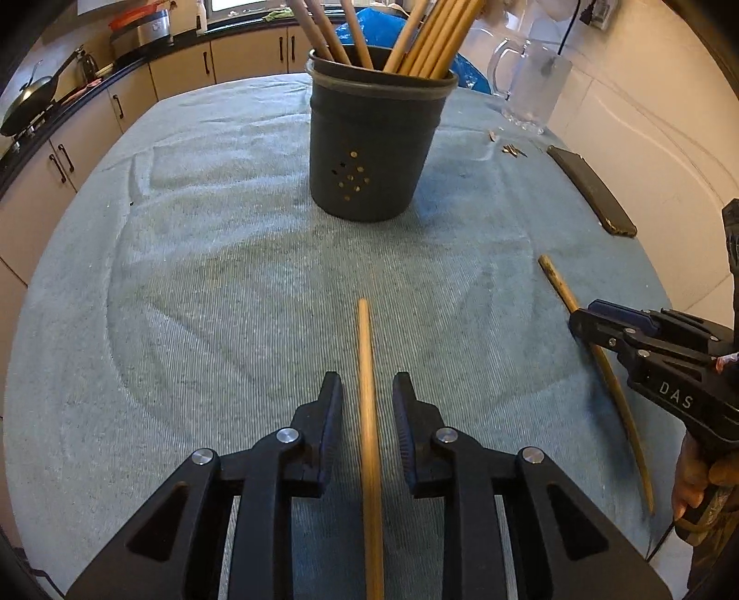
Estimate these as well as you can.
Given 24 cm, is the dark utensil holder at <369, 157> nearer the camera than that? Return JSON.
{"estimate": true}

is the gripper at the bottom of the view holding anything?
no, its jaws are open on either side of a light wooden stick but don't seem to be gripping it.

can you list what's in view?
a dark pot of wooden sticks, loose sticks, a clear mug, a dark flat slab, a blue cloth, grippers, cabinets, a pan

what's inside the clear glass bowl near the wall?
it's a clear mug, not a bowl, and it looks empty

